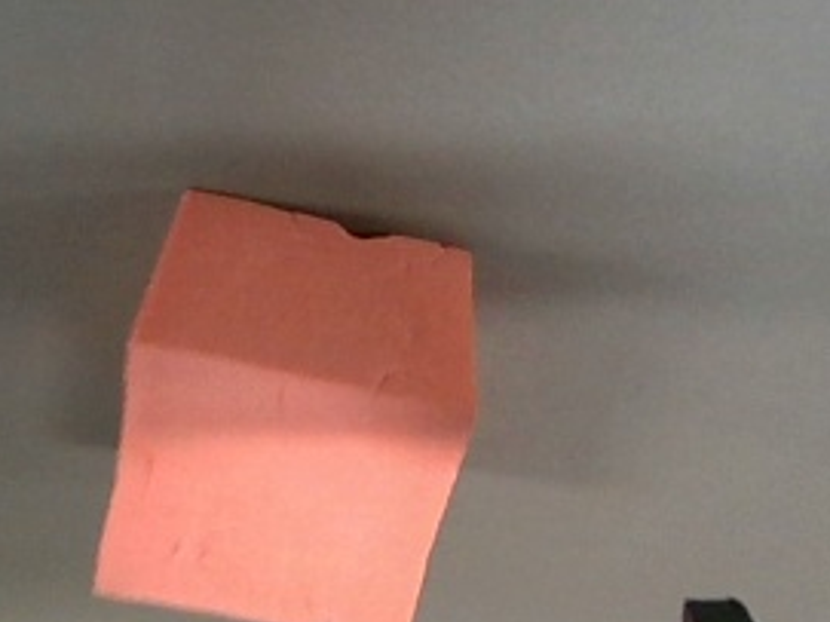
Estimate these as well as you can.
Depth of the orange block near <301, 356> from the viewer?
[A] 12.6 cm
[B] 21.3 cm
B
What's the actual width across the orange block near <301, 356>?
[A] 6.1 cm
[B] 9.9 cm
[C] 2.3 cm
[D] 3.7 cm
A
